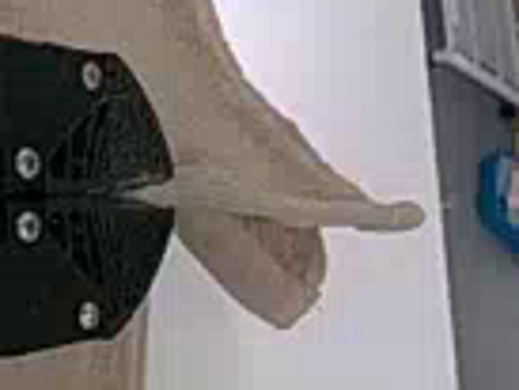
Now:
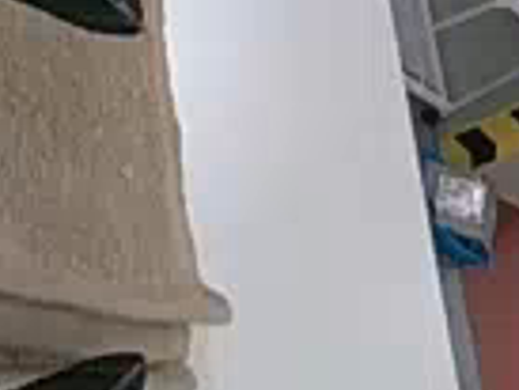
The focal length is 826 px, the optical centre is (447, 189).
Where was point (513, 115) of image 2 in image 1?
out of view
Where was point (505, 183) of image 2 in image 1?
out of view
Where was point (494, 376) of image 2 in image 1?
out of view
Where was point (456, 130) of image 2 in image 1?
out of view
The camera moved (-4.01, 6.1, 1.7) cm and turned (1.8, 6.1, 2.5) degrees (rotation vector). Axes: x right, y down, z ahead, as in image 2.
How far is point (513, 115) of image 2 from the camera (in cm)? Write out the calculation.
In image 1: out of view, so can't triangulate
Depth ~ 229.8 cm
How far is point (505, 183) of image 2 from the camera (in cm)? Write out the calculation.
In image 1: out of view, so can't triangulate
Depth ~ 254.6 cm
